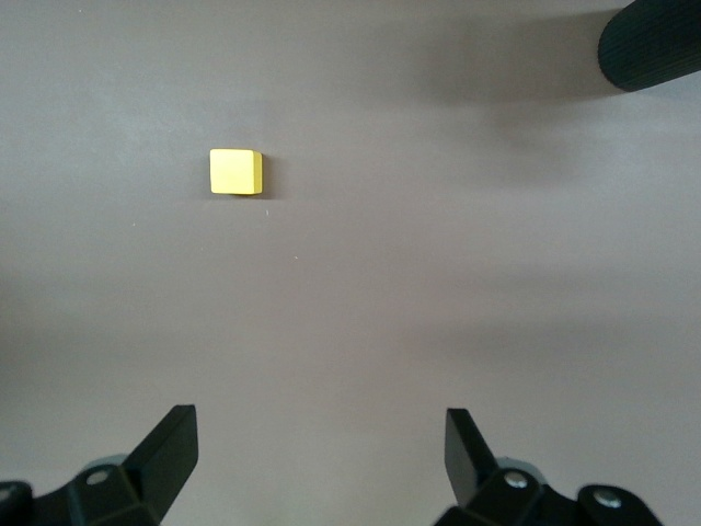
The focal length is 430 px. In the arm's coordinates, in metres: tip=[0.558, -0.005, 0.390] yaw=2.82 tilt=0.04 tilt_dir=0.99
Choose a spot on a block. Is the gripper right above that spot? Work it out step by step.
Block: pixel (234, 169)
Going straight down, the gripper lands at: (345, 263)
Gap right in the picture ≈ -0.120 m
Gap up in the picture ≈ 0.117 m
Picture right, in the arm's axes = (cos(yaw), sin(yaw)) = (cos(2.82), sin(2.82)) = (-0.949, 0.316)
Picture up, in the arm's axes = (-sin(yaw), cos(yaw)) = (-0.316, -0.949)
Move = gap right × picture right + gap up × picture up = -0.120 × (-0.949, 0.316) + 0.117 × (-0.316, -0.949) = (0.077, -0.149) m
Target = tip + move = (0.558, -0.005) + (0.077, -0.149) = (0.635, -0.154) m
Distance to move = √(0.077² + (-0.149)²) = 0.168 m
Lined up (within 0.02 m)? 0.168 ≥ 0.02, so no
